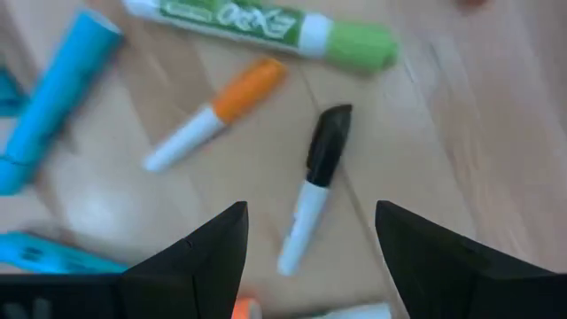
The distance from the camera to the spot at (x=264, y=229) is 14.9 cm.
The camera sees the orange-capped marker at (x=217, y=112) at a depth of 13.5 cm.
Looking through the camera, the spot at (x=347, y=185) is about 13.7 cm away.
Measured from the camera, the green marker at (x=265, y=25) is 11.8 cm away.
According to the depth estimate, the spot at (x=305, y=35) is 11.5 cm from the camera.
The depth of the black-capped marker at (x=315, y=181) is 13.1 cm.
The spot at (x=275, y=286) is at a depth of 15.3 cm.
